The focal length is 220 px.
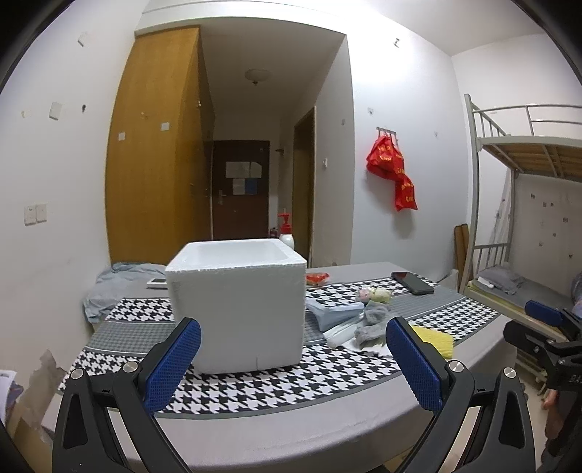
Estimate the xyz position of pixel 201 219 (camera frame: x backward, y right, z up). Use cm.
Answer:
(-268.8, -116.5, 43.4)

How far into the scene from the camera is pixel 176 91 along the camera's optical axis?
3.734 ft

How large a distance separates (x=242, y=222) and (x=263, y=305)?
3885 millimetres

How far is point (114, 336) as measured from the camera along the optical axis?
0.316 m

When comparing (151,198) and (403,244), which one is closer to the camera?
(151,198)

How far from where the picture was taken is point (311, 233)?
2.445 metres

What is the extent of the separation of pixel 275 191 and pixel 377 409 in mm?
4053

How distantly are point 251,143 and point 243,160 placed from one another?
1.199 ft

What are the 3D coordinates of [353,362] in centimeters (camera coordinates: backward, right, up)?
(-31.2, 9.5, -17.1)

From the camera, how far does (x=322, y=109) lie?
6.376ft

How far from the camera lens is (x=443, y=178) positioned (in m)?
1.776

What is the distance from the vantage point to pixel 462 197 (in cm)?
191.1

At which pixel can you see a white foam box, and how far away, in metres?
[236, 302], 0.260 metres

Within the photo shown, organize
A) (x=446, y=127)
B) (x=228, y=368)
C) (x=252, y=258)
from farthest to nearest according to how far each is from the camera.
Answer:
(x=446, y=127), (x=252, y=258), (x=228, y=368)

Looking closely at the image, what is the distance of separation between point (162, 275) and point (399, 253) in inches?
73.15

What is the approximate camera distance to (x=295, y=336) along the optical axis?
0.965 feet

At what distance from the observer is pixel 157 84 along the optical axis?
1.071 m

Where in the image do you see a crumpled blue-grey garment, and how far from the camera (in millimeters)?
(108, 287), 1023 millimeters

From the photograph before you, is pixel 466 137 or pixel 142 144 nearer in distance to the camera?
pixel 142 144

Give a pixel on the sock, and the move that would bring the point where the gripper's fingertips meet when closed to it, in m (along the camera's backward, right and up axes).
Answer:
[374, 320], offset (-0.258, 0.155, -0.091)
